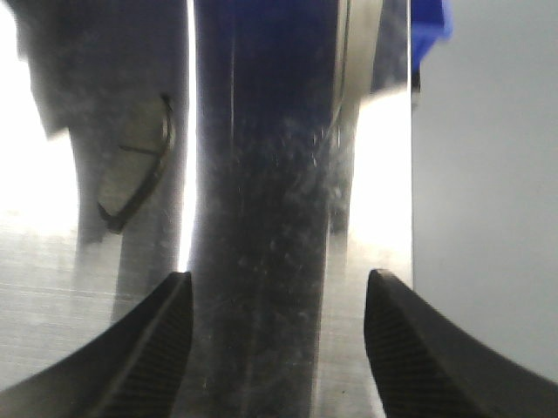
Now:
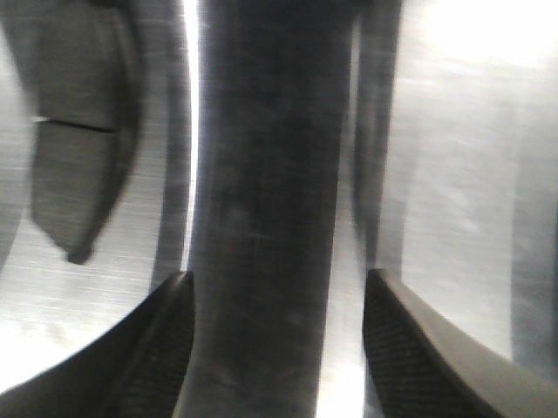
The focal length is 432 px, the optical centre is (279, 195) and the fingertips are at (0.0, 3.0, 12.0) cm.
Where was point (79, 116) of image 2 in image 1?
[141, 145]
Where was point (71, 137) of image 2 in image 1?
[134, 155]
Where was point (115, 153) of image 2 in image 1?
[155, 165]
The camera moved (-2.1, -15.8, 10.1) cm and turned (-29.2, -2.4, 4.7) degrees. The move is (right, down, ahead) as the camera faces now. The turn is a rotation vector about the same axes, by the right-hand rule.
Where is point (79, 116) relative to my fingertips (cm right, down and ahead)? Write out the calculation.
Same point in image 1: (141, 145)
Lens distortion: small
With the camera's turn undone = (141, 145) rotated by (29.2, 2.4, -4.7) degrees = (119, -99)
Disparity in y = -99 − 116 = -215 px
Pixels from centre = -99 − 195 = -294 px
Depth = (focal length × move down − pixels from centre × move ahead) ÷ disparity = (432 × (-15.8) − (-294) × 10.1) ÷ (-215) = (-6825.6 − (-2969.4)) ÷ (-215) = -3856.2 ÷ (-215) = 17.9 cm
Right of the camera = (x − centre x) × depth ÷ focal length = (79 − 279) × 17.9 ÷ 432 = -8.3 cm
Down from the camera = (y − centre y) × depth ÷ focal length = (116 − 195) × 17.9 ÷ 432 = -3.3 cm
Offset = (right, down, depth) − fingertips = (-8.3, -3.3, 17.9) − (0.0, 3.0, 12.0) = (-8.3, -6.3, 5.9) cm
Between the fingers? no
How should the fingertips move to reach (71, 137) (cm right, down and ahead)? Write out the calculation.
Same point in image 1: (134, 155)
Lens distortion: small
With the camera's turn undone = (134, 155) rotated by (29.2, 2.4, -4.7) degrees = (114, -84)
Disparity in y = -84 − 137 = -221 px
Pixels from centre = -84 − 195 = -279 px
Depth = (focal length × move down − pixels from centre × move ahead) ÷ disparity = (432 × (-15.8) − (-279) × 10.1) ÷ (-221) = (-6825.6 − (-2817.9)) ÷ (-221) = -4007.7 ÷ (-221) = 18.1 cm
Right of the camera = (x − centre x) × depth ÷ focal length = (71 − 279) × 18.1 ÷ 432 = -8.7 cm
Down from the camera = (y − centre y) × depth ÷ focal length = (137 − 195) × 18.1 ÷ 432 = -2.4 cm
Offset = (right, down, depth) − fingertips = (-8.7, -2.4, 18.1) − (0.0, 3.0, 12.0) = (-8.7, -5.4, 6.1) cm
Between the fingers? no
